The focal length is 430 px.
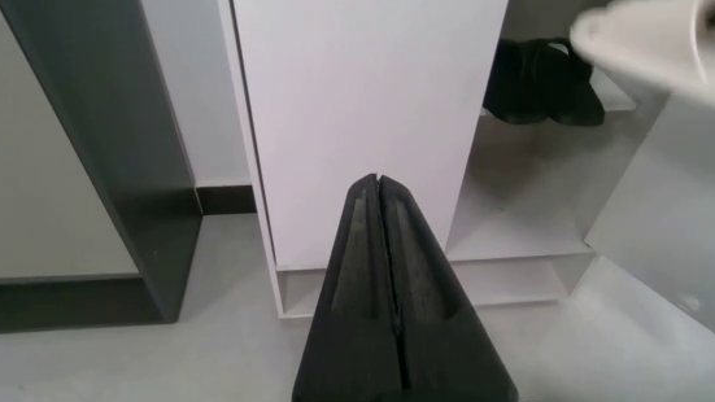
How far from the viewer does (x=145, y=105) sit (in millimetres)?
574

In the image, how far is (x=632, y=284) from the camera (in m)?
0.722

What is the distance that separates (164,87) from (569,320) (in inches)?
28.69

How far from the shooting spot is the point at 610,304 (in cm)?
69.7

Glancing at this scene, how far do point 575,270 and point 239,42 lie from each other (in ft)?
1.881

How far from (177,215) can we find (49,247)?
193 millimetres

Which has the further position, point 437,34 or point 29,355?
point 29,355

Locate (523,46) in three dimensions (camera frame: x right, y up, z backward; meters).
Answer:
(0.214, 0.200, -0.558)

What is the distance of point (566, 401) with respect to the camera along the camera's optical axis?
1.947 feet

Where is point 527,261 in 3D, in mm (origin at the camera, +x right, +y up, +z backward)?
(282, -101, -713)

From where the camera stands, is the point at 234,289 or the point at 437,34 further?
the point at 234,289

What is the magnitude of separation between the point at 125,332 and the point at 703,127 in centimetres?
77.6

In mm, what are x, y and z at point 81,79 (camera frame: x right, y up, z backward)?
(-280, 123, -420)

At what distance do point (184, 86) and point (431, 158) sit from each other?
413mm

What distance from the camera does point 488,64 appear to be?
403 millimetres

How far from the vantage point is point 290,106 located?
1.347ft

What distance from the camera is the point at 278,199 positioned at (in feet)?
1.596

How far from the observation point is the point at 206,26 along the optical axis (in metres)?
0.598

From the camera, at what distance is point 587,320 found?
676mm

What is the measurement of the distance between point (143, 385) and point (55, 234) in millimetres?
238

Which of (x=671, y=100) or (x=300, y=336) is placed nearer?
(x=671, y=100)
